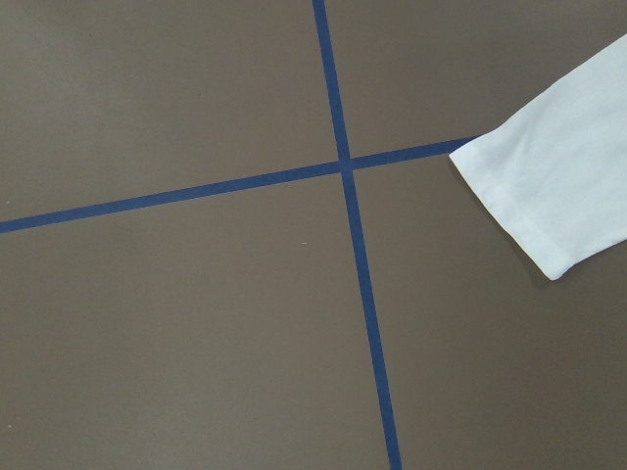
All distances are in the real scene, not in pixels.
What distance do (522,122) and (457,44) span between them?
0.281ft

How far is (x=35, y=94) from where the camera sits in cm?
41.9

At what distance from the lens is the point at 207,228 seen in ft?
1.31

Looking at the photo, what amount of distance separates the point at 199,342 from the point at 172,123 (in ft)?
0.64

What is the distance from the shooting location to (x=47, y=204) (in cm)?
41.5

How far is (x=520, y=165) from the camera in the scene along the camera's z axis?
0.37m

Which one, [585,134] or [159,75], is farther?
[159,75]

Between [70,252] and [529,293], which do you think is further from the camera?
[70,252]

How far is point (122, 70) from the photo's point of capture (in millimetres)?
411

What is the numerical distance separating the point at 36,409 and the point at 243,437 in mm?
193

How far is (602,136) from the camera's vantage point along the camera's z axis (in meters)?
0.37

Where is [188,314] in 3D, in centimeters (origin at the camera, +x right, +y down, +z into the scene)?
(-11.0, 6.8, 40.0)

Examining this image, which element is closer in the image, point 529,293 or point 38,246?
point 529,293

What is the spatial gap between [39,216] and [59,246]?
3.3 cm

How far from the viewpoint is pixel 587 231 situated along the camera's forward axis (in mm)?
367

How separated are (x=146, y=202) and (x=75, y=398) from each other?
0.19m

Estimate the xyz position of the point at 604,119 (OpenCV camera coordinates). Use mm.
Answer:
(236, -96, 368)

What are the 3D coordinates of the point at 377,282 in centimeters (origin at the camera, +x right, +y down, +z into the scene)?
(5.4, 3.8, 38.4)

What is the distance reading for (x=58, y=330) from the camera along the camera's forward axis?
0.41m

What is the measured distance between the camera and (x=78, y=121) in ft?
1.36

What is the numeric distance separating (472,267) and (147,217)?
284mm
